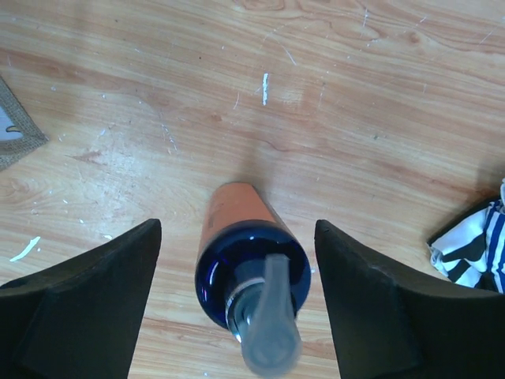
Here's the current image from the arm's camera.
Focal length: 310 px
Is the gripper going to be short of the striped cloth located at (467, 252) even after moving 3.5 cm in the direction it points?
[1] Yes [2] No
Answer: 1
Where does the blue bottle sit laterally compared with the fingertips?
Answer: right: 0.8 cm
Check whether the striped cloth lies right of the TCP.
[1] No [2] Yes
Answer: 2
